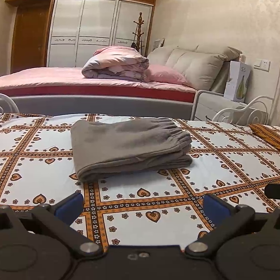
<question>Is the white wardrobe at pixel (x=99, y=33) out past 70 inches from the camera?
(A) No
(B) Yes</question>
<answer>B</answer>
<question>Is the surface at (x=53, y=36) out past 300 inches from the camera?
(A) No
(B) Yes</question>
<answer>A</answer>
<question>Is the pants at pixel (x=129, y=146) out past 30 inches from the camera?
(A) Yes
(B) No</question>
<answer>B</answer>
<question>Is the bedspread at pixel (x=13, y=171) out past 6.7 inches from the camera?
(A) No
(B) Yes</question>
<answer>B</answer>
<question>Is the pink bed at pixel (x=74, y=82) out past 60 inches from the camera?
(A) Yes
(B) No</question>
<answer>B</answer>
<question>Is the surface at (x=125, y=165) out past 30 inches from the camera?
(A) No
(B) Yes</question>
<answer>A</answer>
